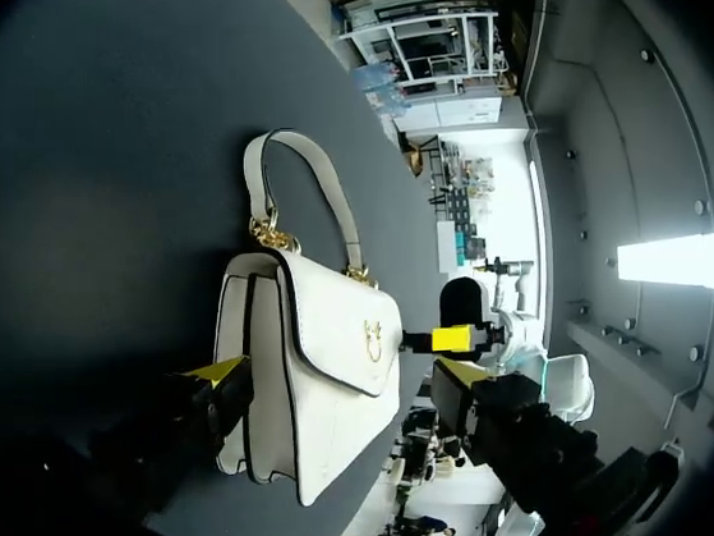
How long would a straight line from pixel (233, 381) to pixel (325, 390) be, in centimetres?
~6.4 centimetres

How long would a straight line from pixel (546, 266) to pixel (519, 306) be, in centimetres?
~475.8 centimetres

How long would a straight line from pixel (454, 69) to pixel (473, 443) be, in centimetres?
~481.1 centimetres

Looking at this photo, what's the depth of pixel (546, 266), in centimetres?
Pixel (546, 266) sits about 494.8 centimetres away.

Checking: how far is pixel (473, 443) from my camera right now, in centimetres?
Pixel (473, 443) sits about 6.9 centimetres away.

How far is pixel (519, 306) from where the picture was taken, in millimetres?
Estimated at 1444 millimetres.

